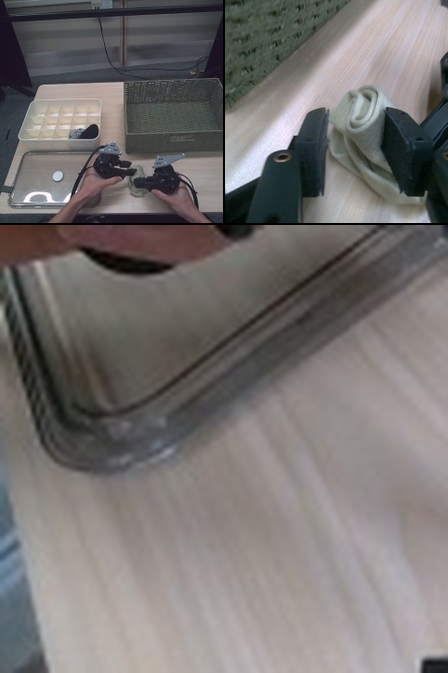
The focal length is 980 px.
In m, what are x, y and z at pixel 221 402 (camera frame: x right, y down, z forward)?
(0.001, -0.009, 0.208)

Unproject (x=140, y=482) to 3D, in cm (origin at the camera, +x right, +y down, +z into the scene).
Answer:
(-1.5, 0.7, 20.9)

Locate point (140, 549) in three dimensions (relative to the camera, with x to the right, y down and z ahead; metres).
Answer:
(-0.015, 0.019, 0.196)

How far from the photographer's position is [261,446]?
194 millimetres

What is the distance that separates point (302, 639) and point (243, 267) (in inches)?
4.20

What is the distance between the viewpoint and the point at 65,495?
22.1cm

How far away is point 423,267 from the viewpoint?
199 mm

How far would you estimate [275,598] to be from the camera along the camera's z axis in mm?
167

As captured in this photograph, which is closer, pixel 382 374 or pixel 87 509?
pixel 382 374

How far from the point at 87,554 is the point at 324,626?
63 millimetres

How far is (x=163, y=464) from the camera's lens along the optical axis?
8.17 inches

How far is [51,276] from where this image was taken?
285 millimetres

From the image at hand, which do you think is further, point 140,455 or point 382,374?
point 140,455

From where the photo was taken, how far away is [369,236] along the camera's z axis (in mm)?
210

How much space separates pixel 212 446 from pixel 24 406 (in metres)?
0.065

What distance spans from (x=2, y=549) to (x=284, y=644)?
4.290 feet

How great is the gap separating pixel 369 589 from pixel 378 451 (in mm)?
29

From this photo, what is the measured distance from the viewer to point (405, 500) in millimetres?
163

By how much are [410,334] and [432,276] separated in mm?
15

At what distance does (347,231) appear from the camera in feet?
0.720
